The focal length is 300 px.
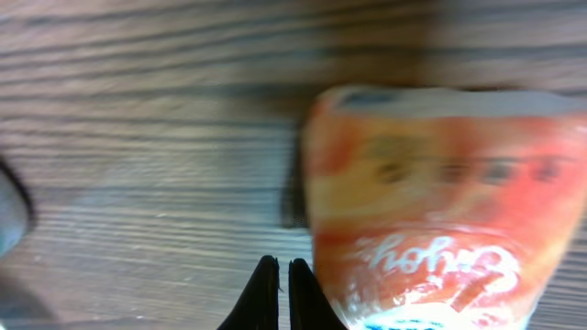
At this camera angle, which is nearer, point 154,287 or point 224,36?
point 224,36

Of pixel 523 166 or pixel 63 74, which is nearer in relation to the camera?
pixel 523 166

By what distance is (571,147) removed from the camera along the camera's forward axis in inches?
2.69

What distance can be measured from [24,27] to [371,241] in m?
0.12

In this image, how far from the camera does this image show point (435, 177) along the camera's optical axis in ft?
0.24

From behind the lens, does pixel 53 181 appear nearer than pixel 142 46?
No

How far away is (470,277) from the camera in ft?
0.26

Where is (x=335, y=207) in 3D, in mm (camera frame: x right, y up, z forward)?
(12, -12, 82)

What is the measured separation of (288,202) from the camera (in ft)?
0.33

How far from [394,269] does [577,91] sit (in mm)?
60

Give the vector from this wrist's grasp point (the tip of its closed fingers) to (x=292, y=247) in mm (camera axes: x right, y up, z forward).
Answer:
(1, 3, 16)

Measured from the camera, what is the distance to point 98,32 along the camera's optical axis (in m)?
0.08

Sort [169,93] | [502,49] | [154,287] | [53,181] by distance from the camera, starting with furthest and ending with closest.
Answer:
[154,287]
[53,181]
[169,93]
[502,49]

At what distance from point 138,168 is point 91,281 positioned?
91mm

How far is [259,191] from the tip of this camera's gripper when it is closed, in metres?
0.03

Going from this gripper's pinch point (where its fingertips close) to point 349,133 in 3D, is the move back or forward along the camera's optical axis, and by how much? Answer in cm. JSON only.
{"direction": "back", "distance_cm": 1.9}

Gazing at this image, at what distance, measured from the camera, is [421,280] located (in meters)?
0.08

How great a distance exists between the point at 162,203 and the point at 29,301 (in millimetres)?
144

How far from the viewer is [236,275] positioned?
126mm

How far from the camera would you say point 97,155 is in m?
0.10

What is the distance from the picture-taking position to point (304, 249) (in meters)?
0.11

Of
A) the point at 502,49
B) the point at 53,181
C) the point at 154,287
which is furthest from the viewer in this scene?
the point at 154,287

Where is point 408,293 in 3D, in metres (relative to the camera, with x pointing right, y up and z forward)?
(0.033, -0.036, 0.083)

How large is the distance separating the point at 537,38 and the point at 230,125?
77 mm

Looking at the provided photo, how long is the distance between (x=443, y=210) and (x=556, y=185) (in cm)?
2.7

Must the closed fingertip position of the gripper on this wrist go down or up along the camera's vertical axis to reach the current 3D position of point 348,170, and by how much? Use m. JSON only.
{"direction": "up", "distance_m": 0.033}

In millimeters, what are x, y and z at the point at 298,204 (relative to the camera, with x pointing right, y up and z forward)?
(3, -14, 100)
